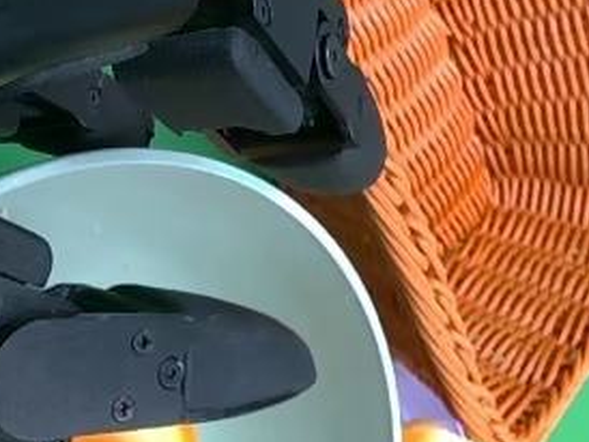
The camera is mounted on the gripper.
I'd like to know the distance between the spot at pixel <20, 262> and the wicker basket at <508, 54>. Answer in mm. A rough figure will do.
roughly 347 millimeters
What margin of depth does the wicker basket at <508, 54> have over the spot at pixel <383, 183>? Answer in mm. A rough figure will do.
roughly 145 millimeters
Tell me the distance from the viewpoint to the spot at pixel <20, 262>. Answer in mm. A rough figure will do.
roughly 111 millimeters
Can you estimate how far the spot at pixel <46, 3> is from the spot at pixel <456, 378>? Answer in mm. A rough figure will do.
roughly 259 millimeters
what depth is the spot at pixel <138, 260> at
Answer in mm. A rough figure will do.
roughly 230 millimeters
